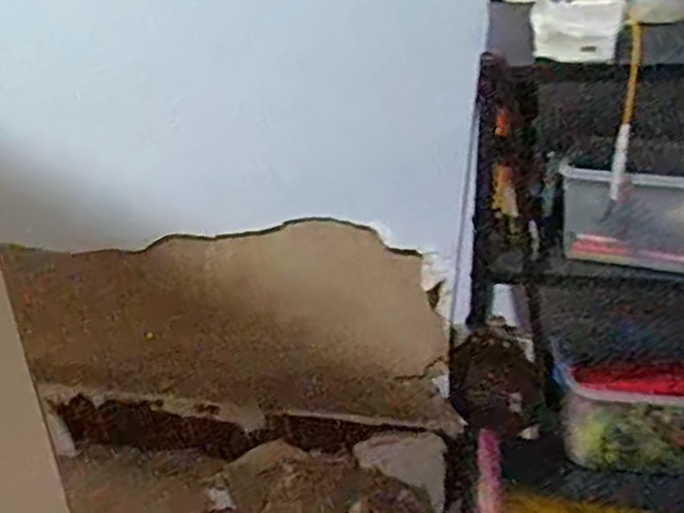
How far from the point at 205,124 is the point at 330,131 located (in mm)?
283

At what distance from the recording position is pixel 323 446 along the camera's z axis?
1784 millimetres

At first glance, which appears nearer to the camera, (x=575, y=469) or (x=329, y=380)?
(x=575, y=469)

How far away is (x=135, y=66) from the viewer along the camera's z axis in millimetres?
1602

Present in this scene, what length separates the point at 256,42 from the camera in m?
1.56

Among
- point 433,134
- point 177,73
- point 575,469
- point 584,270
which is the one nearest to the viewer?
point 584,270

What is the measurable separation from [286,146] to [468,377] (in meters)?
0.66

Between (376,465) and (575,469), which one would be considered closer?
(575,469)

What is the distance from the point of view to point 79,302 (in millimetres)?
1791

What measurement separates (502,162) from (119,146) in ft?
3.21

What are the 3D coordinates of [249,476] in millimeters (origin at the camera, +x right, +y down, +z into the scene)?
(-211, 498, 1704)

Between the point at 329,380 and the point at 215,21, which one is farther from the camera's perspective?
the point at 329,380

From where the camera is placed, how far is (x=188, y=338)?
5.949 ft

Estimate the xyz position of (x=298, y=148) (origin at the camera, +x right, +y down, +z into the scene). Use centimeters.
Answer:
(-9.3, -22.5, 159.8)

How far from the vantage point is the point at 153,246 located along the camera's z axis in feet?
5.74

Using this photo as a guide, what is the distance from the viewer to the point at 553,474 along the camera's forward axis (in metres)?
1.30

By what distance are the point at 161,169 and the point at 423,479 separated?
0.91m

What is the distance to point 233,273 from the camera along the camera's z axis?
1.72 m

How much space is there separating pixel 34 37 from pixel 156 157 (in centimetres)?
37.7

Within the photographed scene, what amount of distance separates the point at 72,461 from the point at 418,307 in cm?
80.5

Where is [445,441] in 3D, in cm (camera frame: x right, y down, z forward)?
(22.7, 41.2, 170.8)

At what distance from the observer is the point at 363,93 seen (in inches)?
59.21

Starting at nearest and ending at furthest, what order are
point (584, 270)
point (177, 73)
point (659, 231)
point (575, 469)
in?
point (659, 231) → point (584, 270) → point (575, 469) → point (177, 73)
